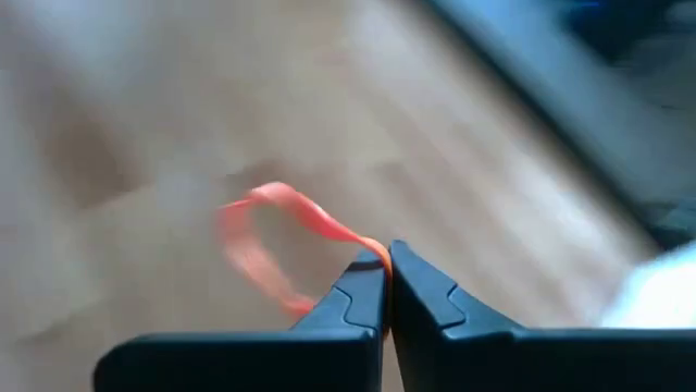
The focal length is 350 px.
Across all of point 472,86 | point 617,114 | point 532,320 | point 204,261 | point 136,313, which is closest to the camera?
point 136,313

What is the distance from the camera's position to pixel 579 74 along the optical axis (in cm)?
133.8

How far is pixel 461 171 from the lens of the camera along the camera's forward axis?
285mm

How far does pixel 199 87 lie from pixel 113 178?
0.086 meters

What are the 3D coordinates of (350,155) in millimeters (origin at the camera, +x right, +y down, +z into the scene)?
(-3, -31, 260)

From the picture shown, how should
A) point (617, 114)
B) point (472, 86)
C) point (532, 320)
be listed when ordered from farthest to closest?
point (617, 114)
point (472, 86)
point (532, 320)

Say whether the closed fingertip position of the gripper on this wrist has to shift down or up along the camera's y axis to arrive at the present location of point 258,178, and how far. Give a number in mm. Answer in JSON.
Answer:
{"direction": "up", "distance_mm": 31}

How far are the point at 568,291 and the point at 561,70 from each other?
4.457 feet

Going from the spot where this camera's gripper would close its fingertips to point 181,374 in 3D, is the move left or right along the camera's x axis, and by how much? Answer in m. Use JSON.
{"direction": "left", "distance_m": 0.028}

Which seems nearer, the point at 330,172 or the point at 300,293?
the point at 300,293

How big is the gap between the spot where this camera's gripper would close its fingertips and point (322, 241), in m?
0.119

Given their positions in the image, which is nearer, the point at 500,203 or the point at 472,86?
the point at 500,203

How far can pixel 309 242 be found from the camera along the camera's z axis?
8.67 inches

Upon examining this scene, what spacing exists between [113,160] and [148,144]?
0.021 meters

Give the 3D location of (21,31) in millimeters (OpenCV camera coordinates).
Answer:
(-218, -108, 229)

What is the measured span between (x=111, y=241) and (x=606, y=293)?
1.117ft

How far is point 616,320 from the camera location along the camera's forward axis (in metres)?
0.261

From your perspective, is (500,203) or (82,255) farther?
(500,203)

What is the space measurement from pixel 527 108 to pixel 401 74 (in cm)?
13.5

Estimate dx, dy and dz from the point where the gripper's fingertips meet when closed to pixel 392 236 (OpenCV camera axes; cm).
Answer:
(1.5, 0.8, 13.0)

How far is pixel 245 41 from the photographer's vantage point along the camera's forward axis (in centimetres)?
28.1

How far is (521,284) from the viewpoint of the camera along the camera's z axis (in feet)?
0.826

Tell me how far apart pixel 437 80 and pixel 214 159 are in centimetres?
21.3

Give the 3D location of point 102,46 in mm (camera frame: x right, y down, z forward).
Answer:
(-175, -104, 241)

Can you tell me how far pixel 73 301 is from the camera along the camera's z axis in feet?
0.562

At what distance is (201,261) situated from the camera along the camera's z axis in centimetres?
19.7

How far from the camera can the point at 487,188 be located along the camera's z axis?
284mm
